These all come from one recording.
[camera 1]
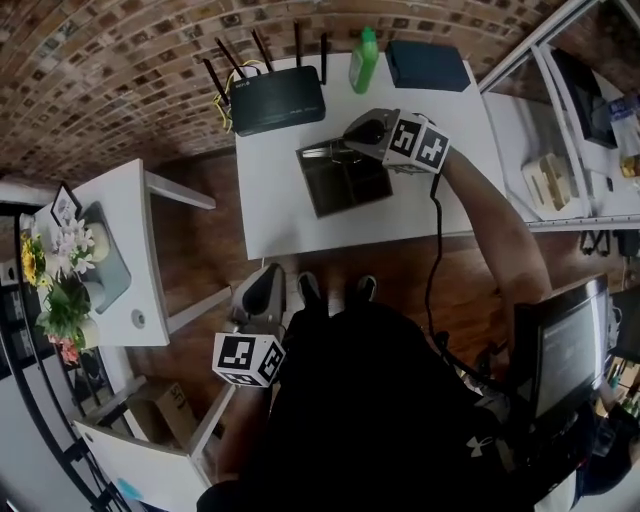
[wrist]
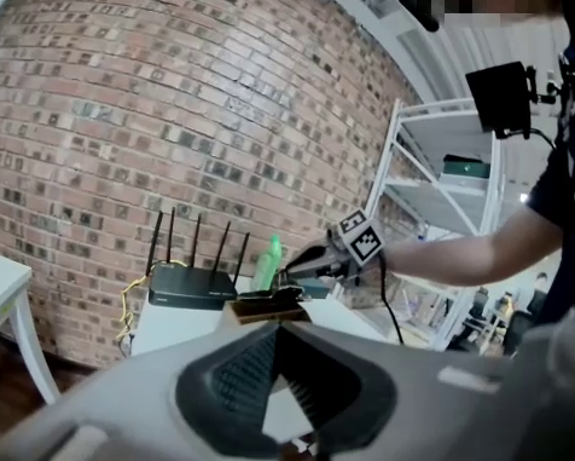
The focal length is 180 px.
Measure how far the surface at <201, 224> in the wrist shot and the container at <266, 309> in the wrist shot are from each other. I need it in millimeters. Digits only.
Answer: 404
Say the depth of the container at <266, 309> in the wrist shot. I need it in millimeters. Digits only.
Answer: 384
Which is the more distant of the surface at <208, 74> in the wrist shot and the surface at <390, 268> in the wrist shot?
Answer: surface at <208, 74> in the wrist shot
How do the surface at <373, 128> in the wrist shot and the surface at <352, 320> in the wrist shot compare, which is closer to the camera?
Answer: surface at <352, 320> in the wrist shot
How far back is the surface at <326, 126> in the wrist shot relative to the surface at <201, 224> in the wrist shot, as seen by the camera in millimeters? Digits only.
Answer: 155
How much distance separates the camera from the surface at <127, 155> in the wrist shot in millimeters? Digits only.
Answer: 434
